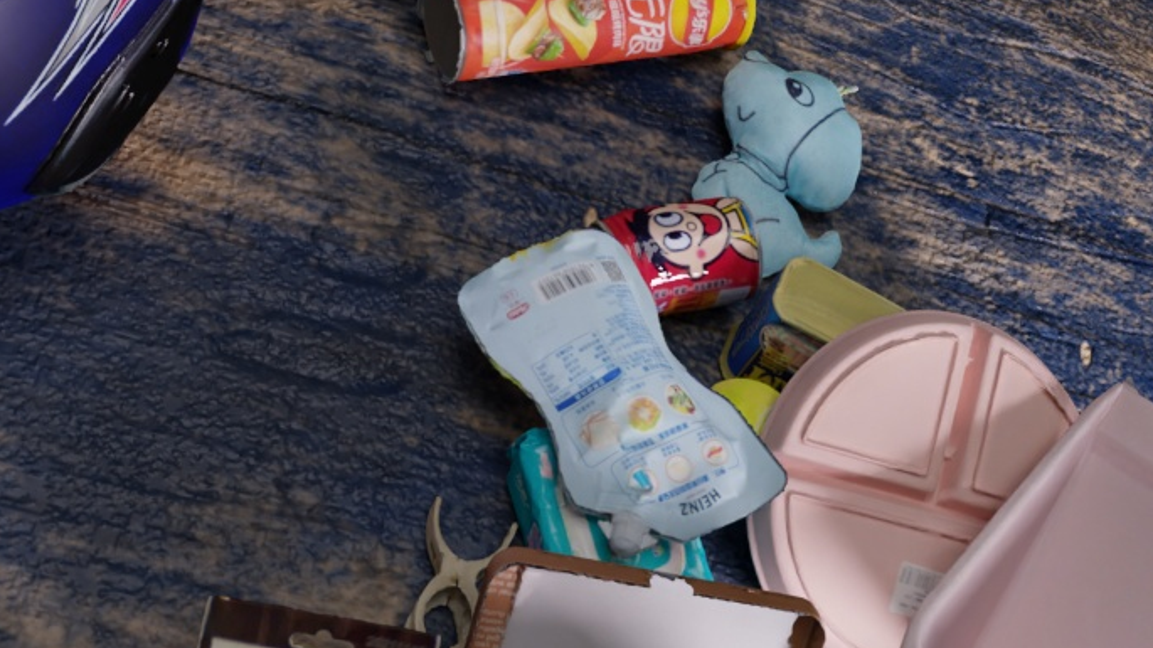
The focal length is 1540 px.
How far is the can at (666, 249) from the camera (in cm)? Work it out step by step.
Edges: (593, 225), (750, 227)
Real size ≈ 9.6 cm
Size in the image = √((750 − 593)² + (227 − 225)²) = 157 px
Distance = focal length × real size / size in the image = 1540 × 9.6 / 157 = 94.2 cm
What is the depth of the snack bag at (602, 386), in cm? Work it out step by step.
Edges: (510, 256), (709, 533)
Real size ≈ 18.7 cm
Size in the image = √((709 − 510)² + (533 − 256)²) = 341 px
Distance = focal length × real size / size in the image = 1540 × 18.7 / 341 = 84.5 cm
